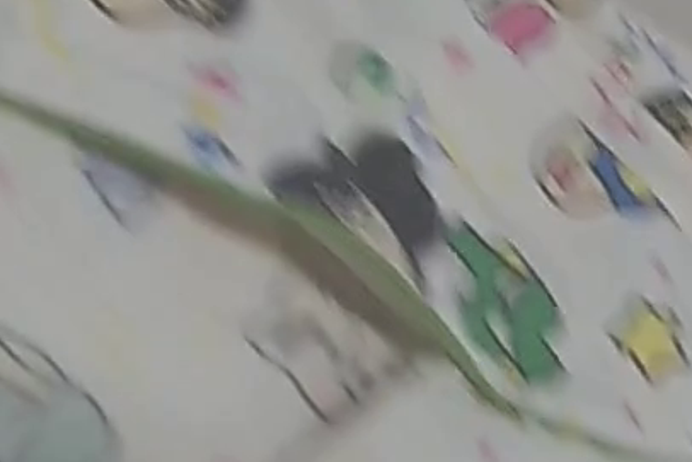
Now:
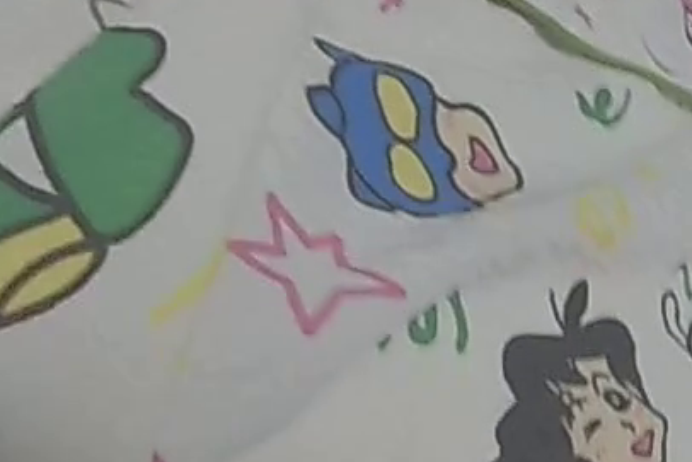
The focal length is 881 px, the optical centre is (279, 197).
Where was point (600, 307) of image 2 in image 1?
out of view
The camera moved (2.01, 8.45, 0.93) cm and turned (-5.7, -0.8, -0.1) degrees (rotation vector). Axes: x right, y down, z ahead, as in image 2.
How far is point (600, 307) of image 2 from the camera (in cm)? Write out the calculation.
Same point in image 1: out of view, so can't triangulate
Estimated depth ≈ 17.9 cm
